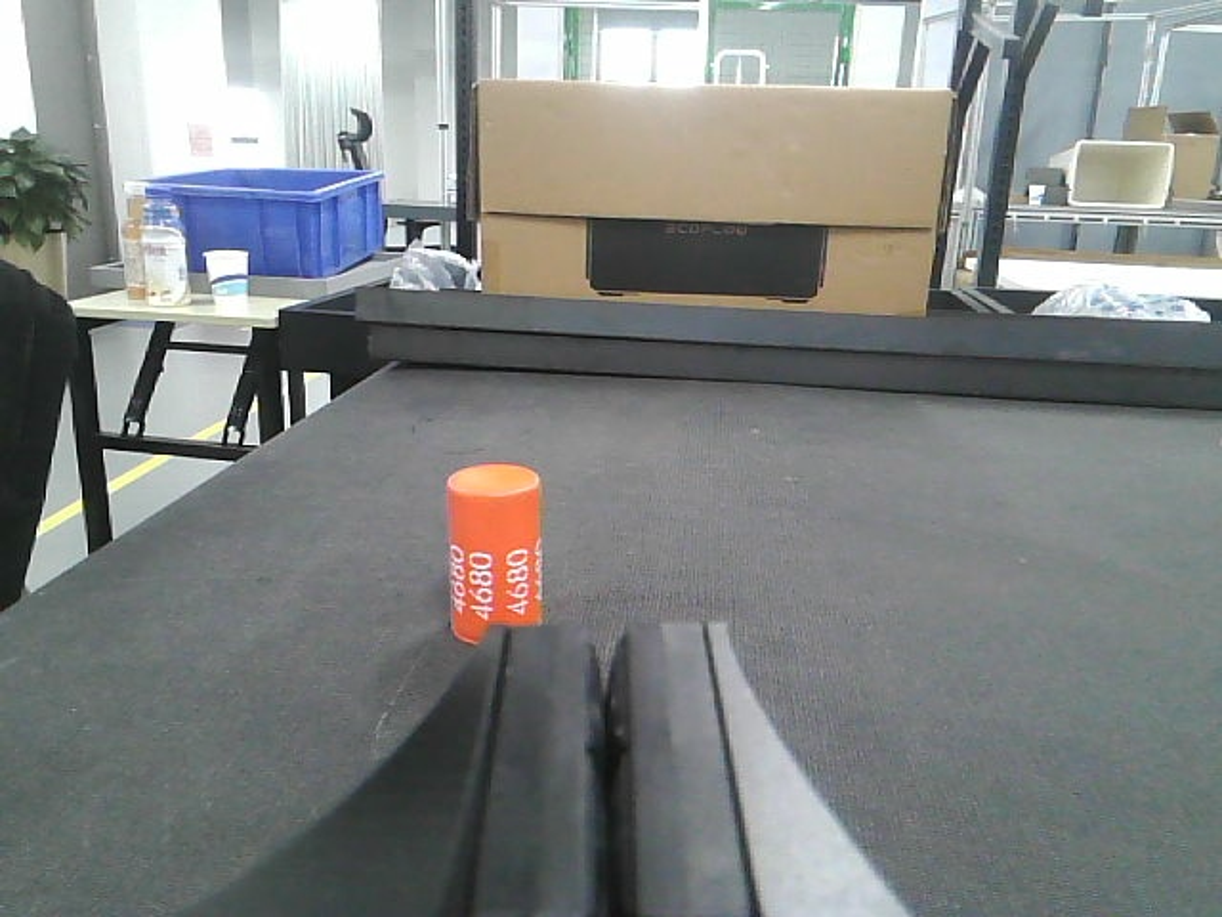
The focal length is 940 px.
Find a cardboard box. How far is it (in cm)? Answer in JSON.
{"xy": [722, 195], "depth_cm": 96.4}
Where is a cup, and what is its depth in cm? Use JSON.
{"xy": [226, 262], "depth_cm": 158.9}
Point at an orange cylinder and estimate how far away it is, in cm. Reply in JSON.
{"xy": [493, 501], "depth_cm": 43.6}
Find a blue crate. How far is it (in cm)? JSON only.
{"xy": [302, 220], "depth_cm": 163.9}
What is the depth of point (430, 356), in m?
1.00
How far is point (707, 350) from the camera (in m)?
0.96
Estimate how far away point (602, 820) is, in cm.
7.9
